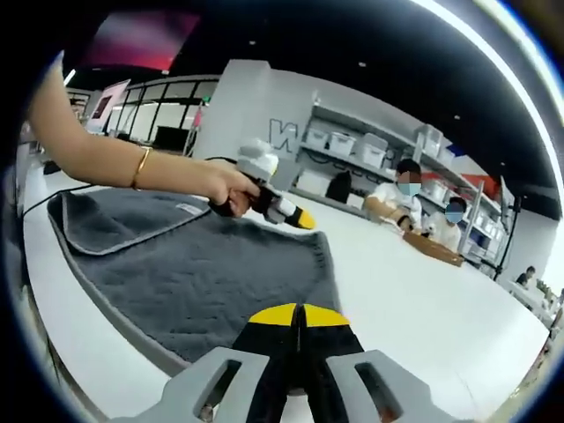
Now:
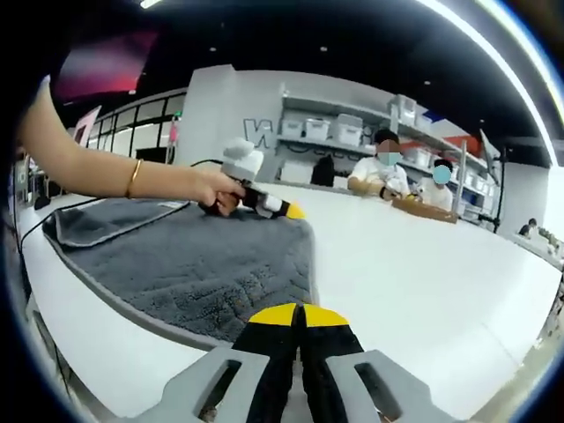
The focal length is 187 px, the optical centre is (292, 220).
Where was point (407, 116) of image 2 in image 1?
[431, 147]
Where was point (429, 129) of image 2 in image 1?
[450, 164]
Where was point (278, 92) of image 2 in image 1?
[309, 98]
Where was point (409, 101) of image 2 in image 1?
[436, 132]
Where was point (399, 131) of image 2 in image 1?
[421, 161]
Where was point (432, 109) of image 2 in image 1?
[456, 144]
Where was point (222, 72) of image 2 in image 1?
[257, 68]
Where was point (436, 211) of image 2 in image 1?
[444, 252]
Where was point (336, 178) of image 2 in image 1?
[350, 195]
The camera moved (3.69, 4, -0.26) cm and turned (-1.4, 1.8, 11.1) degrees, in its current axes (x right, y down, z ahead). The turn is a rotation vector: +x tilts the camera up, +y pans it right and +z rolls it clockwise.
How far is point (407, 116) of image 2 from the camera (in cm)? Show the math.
Match in image 1: (431, 147)
Lens distortion: too large to triangulate
Depth: about 195.4 cm
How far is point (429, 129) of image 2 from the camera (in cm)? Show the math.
Match in image 1: (450, 164)
Lens distortion: too large to triangulate
Depth: about 201.1 cm
